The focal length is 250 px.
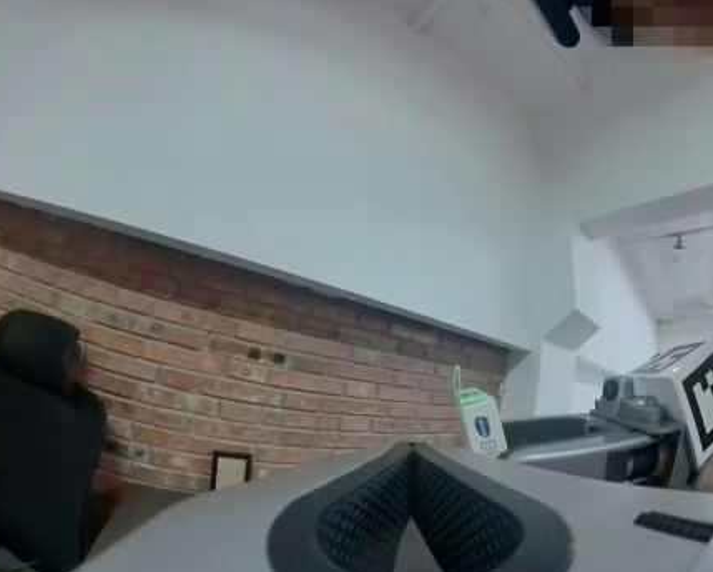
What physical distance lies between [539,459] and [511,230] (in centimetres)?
122.8

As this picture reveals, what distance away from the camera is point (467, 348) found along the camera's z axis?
100.2 cm

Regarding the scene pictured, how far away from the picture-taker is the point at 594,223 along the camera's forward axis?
96.6 centimetres

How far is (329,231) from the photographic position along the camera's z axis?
2.383ft

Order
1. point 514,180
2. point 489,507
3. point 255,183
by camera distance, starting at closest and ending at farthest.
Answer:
point 489,507, point 255,183, point 514,180

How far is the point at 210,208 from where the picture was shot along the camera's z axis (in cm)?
62.1

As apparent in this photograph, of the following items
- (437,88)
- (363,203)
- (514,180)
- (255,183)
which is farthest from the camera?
(514,180)

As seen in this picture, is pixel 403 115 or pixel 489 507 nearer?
pixel 489 507

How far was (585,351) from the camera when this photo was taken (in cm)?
117.8

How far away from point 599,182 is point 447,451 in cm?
165.7

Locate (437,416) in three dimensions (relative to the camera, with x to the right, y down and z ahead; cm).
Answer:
(31.5, 52.6, 88.3)

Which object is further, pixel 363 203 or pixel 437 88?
pixel 437 88

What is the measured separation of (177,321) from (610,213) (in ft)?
6.055

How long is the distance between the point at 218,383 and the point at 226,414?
0.307 feet

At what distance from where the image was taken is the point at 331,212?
741 millimetres

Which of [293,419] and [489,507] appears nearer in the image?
[489,507]

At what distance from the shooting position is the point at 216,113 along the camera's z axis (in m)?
0.667

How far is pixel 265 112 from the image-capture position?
2.371ft

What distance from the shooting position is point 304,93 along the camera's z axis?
0.788 m

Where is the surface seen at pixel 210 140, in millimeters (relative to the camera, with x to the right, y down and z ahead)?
(-426, -415, 648)

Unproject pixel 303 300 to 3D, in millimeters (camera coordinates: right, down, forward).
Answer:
(-168, 43, 797)

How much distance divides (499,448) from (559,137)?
2.024 meters

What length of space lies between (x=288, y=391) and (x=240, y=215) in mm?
513
